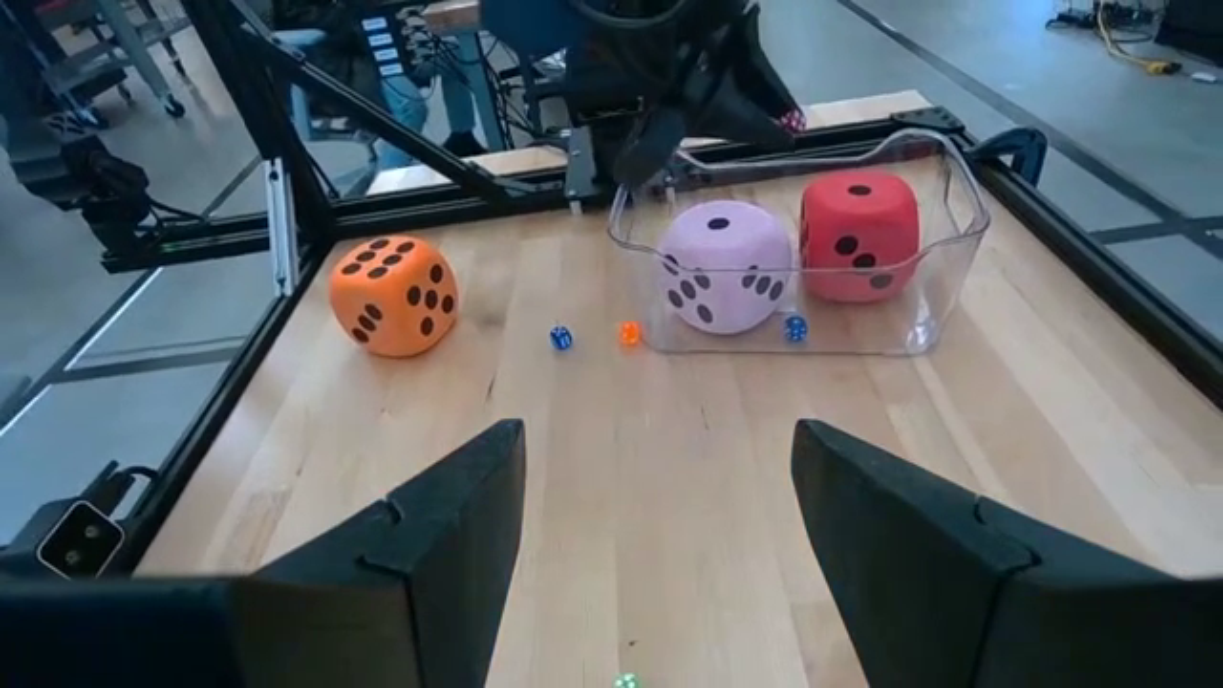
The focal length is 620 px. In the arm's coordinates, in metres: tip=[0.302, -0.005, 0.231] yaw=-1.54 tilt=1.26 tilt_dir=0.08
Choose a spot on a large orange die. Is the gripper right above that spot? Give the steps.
Large orange die: at (392, 278)
Spot straight below the gripper: below the picture
Offset right in the picture ≈ -0.214 m
Offset up in the picture ≈ 0.354 m
Picture right, in the arm's axes = (cos(yaw), sin(yaw)) = (cos(-1.54), sin(-1.54)) = (0.031, -1.000)
Picture up, in the arm's axes = (-sin(yaw), cos(yaw)) = (1.000, 0.031)
Move = offset right × picture right + offset up × picture up = -0.214 × (0.031, -1.000) + 0.354 × (1.000, 0.031) = (0.347, 0.225) m
Goal = tip + move = (0.302, -0.005) + (0.347, 0.225) = (0.649, 0.220) m
Distance to move = √(0.347² + 0.225²) = 0.414 m
Lined up (within 0.02 m)? 0.414 ≥ 0.02, so no
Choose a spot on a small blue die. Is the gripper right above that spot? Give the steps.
Small blue die: at (562, 341)
Spot straight below the gripper: below the picture
Offset right in the picture ≈ -0.088 m
Offset up in the picture ≈ 0.337 m
Picture right, in the arm's axes = (cos(yaw), sin(yaw)) = (cos(-1.54), sin(-1.54)) = (0.031, -1.000)
Picture up, in the arm's axes = (-sin(yaw), cos(yaw)) = (1.000, 0.031)
Move = offset right × picture right + offset up × picture up = -0.088 × (0.031, -1.000) + 0.337 × (1.000, 0.031) = (0.334, 0.098) m
Goal = tip + move = (0.302, -0.005) + (0.334, 0.098) = (0.636, 0.093) m
Distance to move = √(0.334² + 0.098²) = 0.348 m
Lined up (within 0.02 m)? 0.348 ≥ 0.02, so no
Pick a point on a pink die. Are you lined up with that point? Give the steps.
Pink die: at (723, 236)
Spot straight below the gripper: below the picture
Offset right in the picture ≈ 0.052 m
Offset up in the picture ≈ 0.344 m
Picture right, in the arm's axes = (cos(yaw), sin(yaw)) = (cos(-1.54), sin(-1.54)) = (0.031, -1.000)
Picture up, in the arm's axes = (-sin(yaw), cos(yaw)) = (1.000, 0.031)
Move = offset right × picture right + offset up × picture up = 0.052 × (0.031, -1.000) + 0.344 × (1.000, 0.031) = (0.346, -0.041) m
Goal = tip + move = (0.302, -0.005) + (0.346, -0.041) = (0.648, -0.046) m
Distance to move = √(0.346² + (-0.041)²) = 0.348 m
Lined up (within 0.02 m)? 0.348 ≥ 0.02, so no
